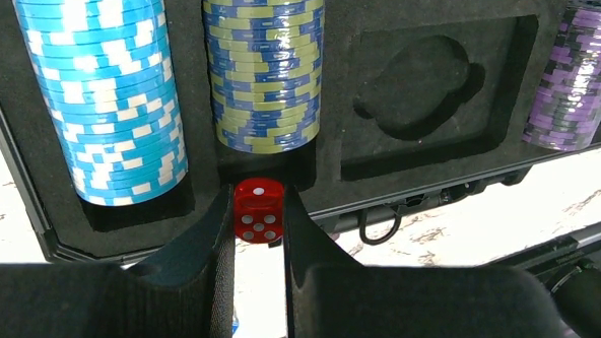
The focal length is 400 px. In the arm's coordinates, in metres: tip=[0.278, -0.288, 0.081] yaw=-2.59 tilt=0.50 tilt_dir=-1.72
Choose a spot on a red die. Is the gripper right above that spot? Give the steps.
Red die: at (258, 213)
Where the gripper would land: (261, 194)
Gap right in the image ≈ -0.005 m
Gap up in the image ≈ 0.002 m
Image right, in the arm's axes = (cos(yaw), sin(yaw)) = (cos(-2.59), sin(-2.59)) = (-0.852, -0.524)
Image up, in the arm's axes = (-sin(yaw), cos(yaw)) = (0.524, -0.852)
Move = gap right * image right + gap up * image up = -0.005 * (-0.852, -0.524) + 0.002 * (0.524, -0.852) = (0.005, 0.001) m
Target = tip + move = (0.278, -0.288) + (0.005, 0.001) = (0.283, -0.287) m
Distance to move = sqrt(0.005^2 + 0.001^2) = 0.005 m
Lined up (within 0.02 m)? 0.005 < 0.02, so yes
